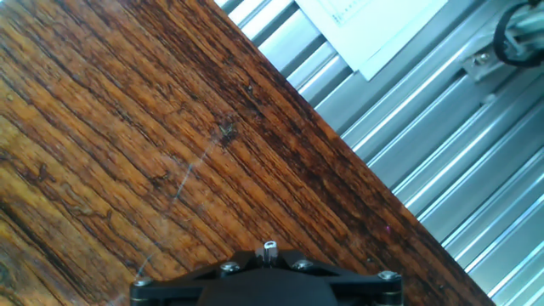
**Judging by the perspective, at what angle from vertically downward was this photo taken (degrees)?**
Approximately 7°.

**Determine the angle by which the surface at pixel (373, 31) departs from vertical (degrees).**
Approximately 90°.

